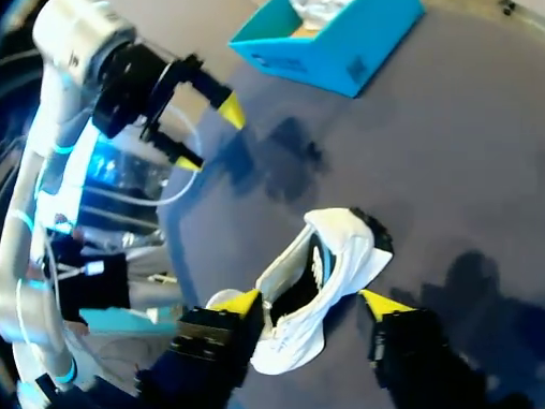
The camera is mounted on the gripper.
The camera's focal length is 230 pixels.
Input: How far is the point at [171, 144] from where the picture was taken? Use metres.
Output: 0.274
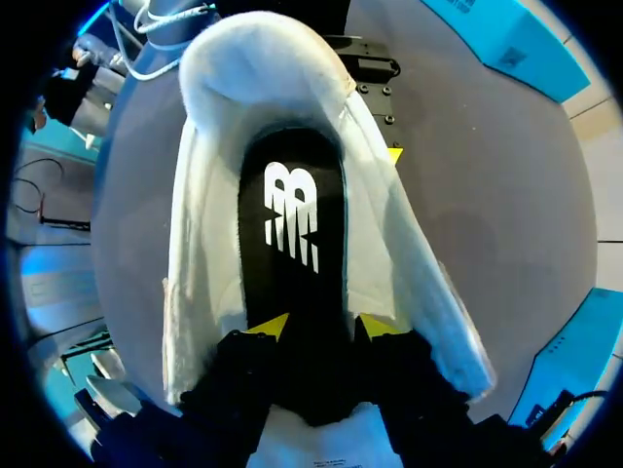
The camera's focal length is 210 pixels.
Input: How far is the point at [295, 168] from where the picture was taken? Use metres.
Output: 0.104
